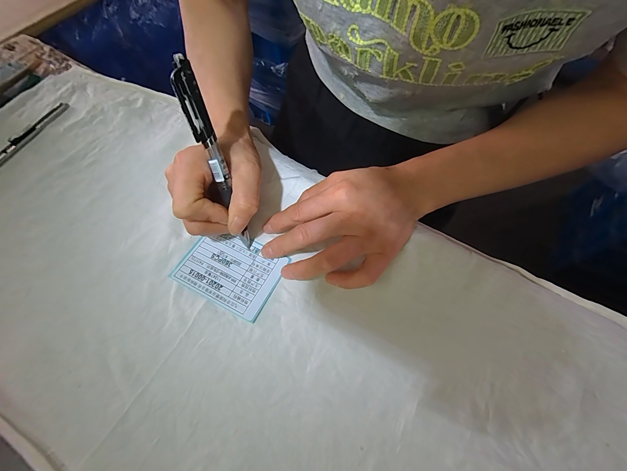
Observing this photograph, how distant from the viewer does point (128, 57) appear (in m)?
0.54

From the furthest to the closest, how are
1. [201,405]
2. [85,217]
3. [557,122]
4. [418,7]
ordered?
1. [85,217]
2. [557,122]
3. [201,405]
4. [418,7]

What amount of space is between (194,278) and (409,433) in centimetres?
19.4

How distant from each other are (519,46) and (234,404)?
0.30m

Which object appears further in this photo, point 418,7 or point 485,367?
point 485,367

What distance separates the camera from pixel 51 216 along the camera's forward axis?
265 millimetres

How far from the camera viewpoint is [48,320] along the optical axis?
219 millimetres

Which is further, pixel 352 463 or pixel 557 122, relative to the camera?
pixel 557 122

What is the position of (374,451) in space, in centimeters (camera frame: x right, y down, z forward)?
(4.0, 14.0, 18.0)

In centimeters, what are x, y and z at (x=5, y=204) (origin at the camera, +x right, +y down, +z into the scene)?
(-29.8, -3.0, 26.8)

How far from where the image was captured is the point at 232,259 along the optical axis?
24.0 centimetres

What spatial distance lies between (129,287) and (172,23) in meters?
0.61

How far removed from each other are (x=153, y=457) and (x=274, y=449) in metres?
0.08

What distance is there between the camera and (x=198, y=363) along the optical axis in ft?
0.67

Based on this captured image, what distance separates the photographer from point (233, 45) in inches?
11.03

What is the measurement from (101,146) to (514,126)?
1.334 ft

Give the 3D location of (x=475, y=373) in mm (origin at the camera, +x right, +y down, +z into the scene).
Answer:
(116, 99, 198)

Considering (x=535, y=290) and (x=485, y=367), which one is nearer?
(x=485, y=367)

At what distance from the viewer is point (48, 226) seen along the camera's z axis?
0.853 ft

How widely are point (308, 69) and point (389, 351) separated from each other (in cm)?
37.0

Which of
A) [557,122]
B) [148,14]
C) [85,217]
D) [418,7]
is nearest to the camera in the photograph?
[418,7]

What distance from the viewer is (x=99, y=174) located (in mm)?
285

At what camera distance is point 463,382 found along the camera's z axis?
19.6cm
